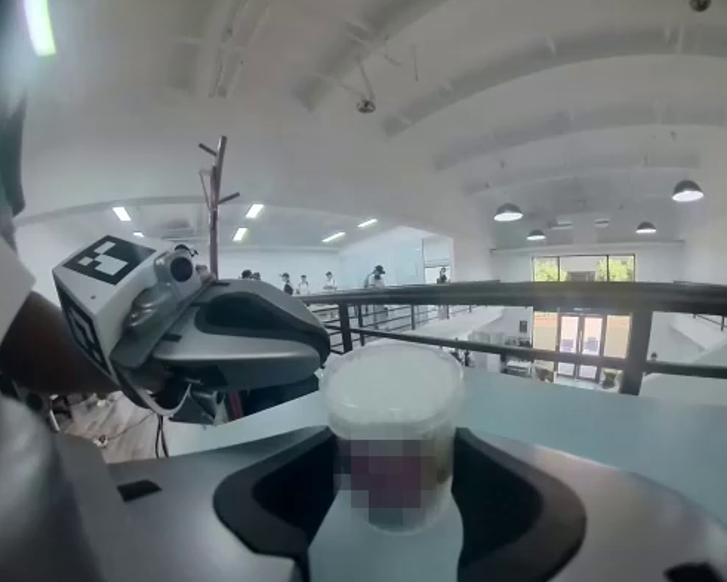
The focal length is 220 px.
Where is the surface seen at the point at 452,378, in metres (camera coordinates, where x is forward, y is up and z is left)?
(0.079, -0.034, -0.035)

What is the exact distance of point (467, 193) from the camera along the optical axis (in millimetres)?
5008

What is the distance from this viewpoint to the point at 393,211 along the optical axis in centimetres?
438.4

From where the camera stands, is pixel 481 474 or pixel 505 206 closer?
pixel 481 474

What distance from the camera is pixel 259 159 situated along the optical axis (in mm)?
2984

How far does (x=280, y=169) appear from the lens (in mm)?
3183

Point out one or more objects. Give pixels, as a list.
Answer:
- lid (390, 376)

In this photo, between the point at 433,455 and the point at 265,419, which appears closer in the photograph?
the point at 433,455

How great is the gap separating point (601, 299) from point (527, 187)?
544.0 cm

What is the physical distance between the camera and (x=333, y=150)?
134.29 inches

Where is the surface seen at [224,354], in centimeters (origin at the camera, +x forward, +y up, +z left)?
(11.3, -3.3, 7.7)

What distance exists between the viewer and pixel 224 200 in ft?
2.826

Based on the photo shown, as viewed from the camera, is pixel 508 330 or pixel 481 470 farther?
pixel 508 330

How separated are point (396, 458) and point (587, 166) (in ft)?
19.068

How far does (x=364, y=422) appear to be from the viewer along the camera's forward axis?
0.066m

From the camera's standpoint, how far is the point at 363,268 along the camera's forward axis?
252.69 inches

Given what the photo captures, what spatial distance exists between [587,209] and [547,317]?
324.9 cm

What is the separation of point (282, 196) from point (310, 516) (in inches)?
151.35
